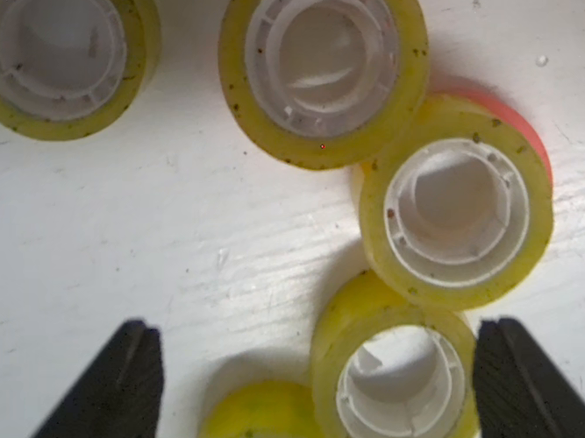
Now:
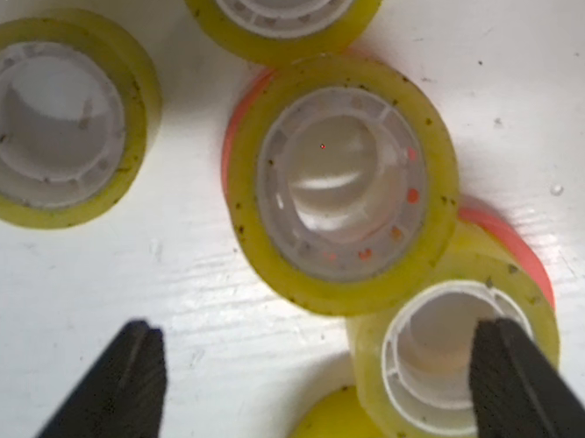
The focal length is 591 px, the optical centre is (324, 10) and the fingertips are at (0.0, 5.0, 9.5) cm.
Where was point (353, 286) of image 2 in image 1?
[342, 140]
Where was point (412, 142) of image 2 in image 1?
[383, 9]
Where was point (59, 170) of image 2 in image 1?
[72, 88]
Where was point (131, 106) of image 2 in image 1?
[129, 19]
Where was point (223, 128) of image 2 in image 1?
[217, 35]
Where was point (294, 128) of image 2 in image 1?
[277, 15]
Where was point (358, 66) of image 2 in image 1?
out of view
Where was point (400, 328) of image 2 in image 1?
[400, 194]
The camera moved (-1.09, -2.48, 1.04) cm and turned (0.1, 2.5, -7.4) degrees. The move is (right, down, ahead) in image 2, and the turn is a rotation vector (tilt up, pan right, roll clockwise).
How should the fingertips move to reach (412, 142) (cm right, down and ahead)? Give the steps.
Match in image 1: (383, 9)
Lens distortion: small
Without the rotation = (383, 9) rotated by (-0.1, -2.5, 7.4) degrees = (357, 16)
Parallax in y = 16 - 142 = -126 px
Pixels from centre = 16 - 10 = 6 px
Depth = (focal length * move down - pixels from centre * move ahead) / parallax = (591 * (-2.48) - 6 * 1.04) / (-126) = (-1465.68 - 6.24) / (-126) = -1471.92 / (-126) = 11.7 cm
Right of the camera: about 1.7 cm
Down from the camera: about 2.4 cm
From the fingertips = (right, down, depth) - fingertips = (1.7, 2.4, 11.7) - (0.0, 5.0, 9.5) = (1.7, -2.6, 2.2) cm
Between the fingers? no
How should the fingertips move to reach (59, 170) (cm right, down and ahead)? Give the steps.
Match in image 1: (72, 88)
Lens distortion: small
Without the rotation = (72, 88) rotated by (-0.1, -2.5, 7.4) degrees = (33, 55)
Parallax in y = 55 - 170 = -115 px
Pixels from centre = 55 - 10 = 45 px
Depth = (focal length * move down - pixels from centre * move ahead) / parallax = (591 * (-2.48) - 45 * 1.04) / (-115) = (-1465.68 - 46.8) / (-115) = -1512.48 / (-115) = 13.2 cm
Right of the camera: about -5.9 cm
Down from the camera: about 3.3 cm
From the fingertips = (right, down, depth) - fingertips = (-5.9, 3.3, 13.2) - (0.0, 5.0, 9.5) = (-5.9, -1.7, 3.7) cm
Between the fingers? no
